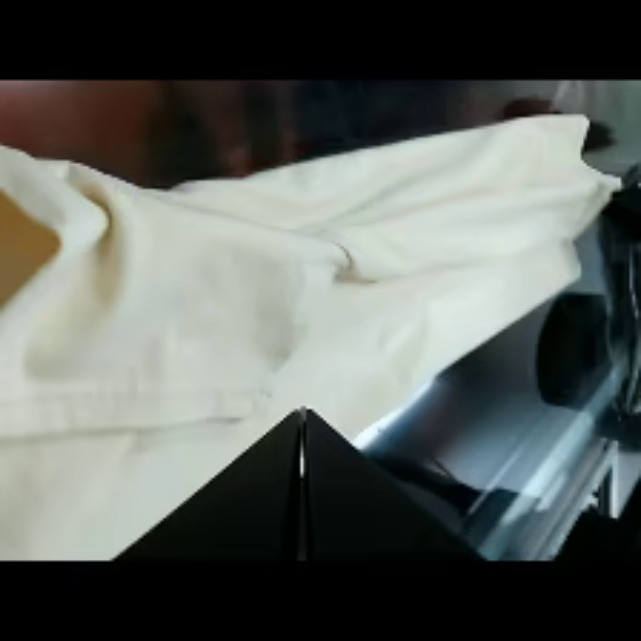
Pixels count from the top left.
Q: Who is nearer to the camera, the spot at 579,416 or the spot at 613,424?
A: spot at 579,416
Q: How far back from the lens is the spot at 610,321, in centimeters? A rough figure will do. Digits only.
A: 87
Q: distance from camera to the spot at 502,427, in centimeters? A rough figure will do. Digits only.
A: 65
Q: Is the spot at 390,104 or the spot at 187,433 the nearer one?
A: spot at 187,433
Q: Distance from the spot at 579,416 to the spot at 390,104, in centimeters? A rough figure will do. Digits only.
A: 53
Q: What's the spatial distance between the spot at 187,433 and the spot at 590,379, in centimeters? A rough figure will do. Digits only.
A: 66
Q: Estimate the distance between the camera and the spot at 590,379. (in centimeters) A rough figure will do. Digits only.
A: 84
